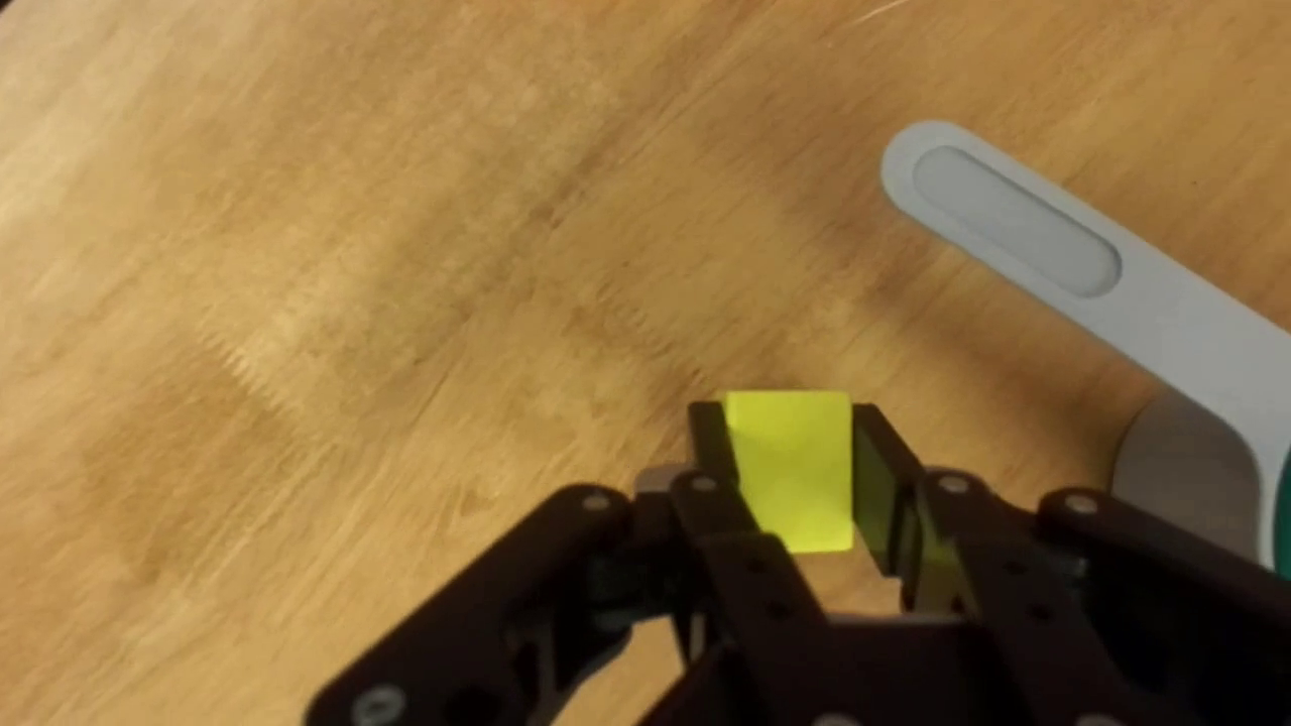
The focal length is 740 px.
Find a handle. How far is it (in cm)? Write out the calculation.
Position in the image: (1019, 226)
Endpoints: (1072, 320), (1130, 232)
Size in the image = √((1130 − 1072)² + (320 − 232)²) = 105 px
True size ≈ 1.8 cm
Distance = focal length × true size ÷ size in the image = 740 × 1.8 ÷ 105 = 12.7 cm
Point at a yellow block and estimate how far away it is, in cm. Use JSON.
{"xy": [791, 499], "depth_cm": 15.6}
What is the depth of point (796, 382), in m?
0.191
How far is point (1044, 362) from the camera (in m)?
0.190
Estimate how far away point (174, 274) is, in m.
0.195
